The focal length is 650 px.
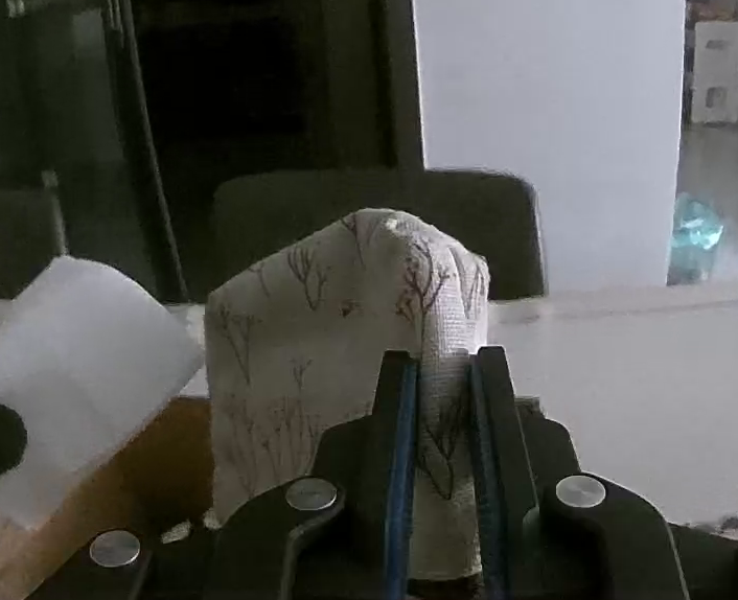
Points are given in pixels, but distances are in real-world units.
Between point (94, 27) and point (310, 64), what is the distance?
59.2 cm

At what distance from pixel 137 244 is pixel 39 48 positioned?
624mm

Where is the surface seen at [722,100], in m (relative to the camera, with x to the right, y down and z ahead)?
(1.941, -1.051, 3.034)

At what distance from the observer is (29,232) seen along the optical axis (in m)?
0.740

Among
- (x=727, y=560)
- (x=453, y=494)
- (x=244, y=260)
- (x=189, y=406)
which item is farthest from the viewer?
(x=244, y=260)

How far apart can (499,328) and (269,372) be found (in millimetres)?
453

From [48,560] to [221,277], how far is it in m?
0.465

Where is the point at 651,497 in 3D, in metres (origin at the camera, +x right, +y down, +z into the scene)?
(0.188, 0.142, 0.399)

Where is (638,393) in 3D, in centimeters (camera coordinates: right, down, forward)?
(21.6, 8.2, 49.0)

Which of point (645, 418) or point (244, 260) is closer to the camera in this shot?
point (645, 418)

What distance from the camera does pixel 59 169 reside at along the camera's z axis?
1699mm

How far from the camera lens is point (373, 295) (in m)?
0.142

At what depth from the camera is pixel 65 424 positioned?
0.546 feet

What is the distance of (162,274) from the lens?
182.3cm

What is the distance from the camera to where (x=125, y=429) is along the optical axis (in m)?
0.175

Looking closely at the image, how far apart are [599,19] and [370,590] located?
1.379 meters

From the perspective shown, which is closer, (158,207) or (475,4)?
(475,4)

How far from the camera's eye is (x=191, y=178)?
1683 millimetres

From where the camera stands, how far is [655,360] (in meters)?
0.520

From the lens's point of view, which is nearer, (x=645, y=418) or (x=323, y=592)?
(x=323, y=592)

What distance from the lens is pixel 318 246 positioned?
0.154 m

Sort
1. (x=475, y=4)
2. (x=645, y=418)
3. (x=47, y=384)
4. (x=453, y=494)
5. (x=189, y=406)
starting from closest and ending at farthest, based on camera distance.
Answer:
(x=453, y=494) → (x=47, y=384) → (x=189, y=406) → (x=645, y=418) → (x=475, y=4)

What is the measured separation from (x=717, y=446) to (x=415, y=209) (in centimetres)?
37.6
